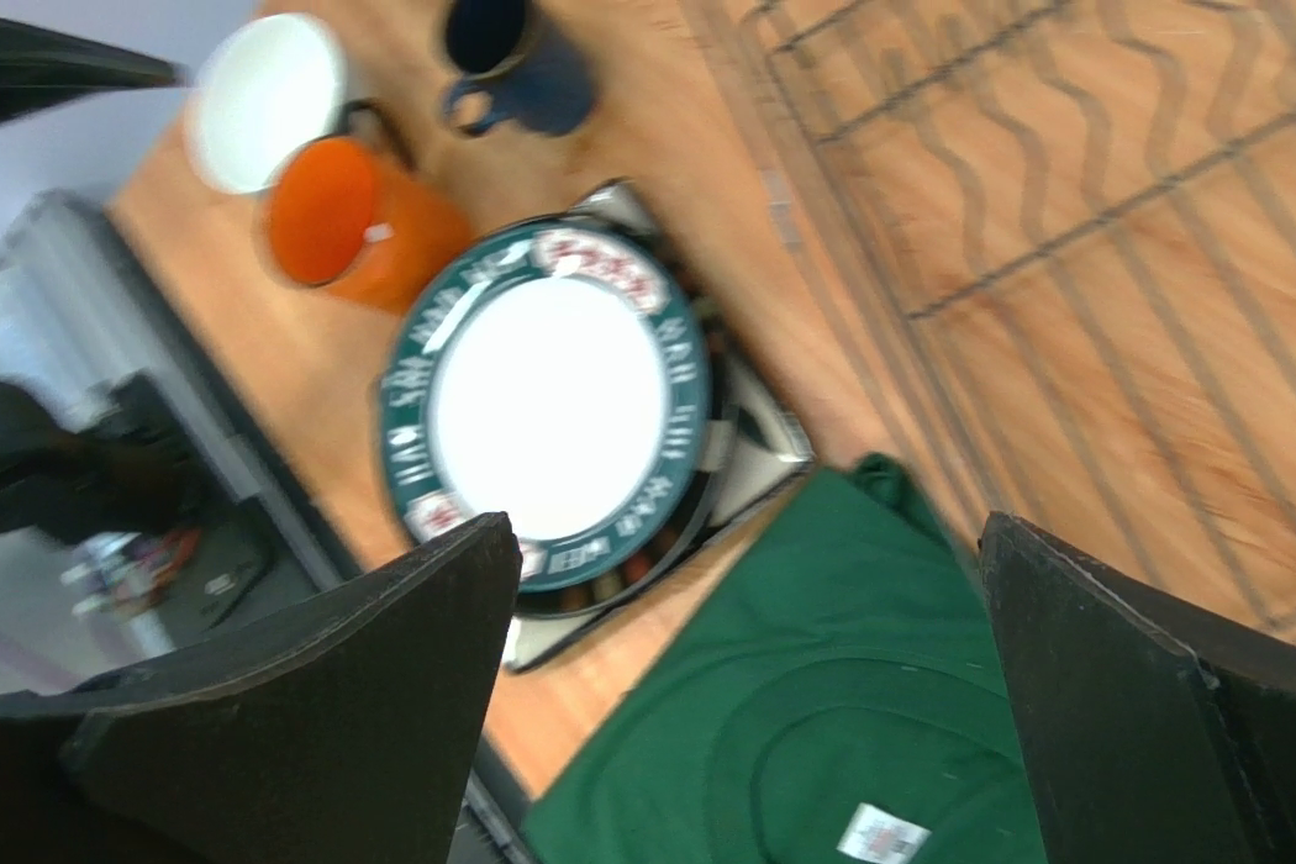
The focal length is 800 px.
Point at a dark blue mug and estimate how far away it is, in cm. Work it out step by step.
Position in the image: (520, 63)
Edge pixels: (457, 67), (588, 67)
Apparent size = 588 − 457 = 131 px
True size ≈ 7.3 cm
Depth = focal length × true size / apparent size = 800 × 7.3 / 131 = 44.6 cm
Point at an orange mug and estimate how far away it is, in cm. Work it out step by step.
Position in the image: (367, 230)
Edge pixels: (296, 282), (411, 175)
Apparent size = √((411 − 296)² + (282 − 175)²) = 157 px
True size ≈ 8.9 cm
Depth = focal length × true size / apparent size = 800 × 8.9 / 157 = 45.4 cm
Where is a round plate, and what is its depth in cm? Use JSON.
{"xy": [547, 374], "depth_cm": 44.9}
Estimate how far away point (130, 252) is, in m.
0.631
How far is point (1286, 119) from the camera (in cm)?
36.8
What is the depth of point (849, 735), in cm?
37.3
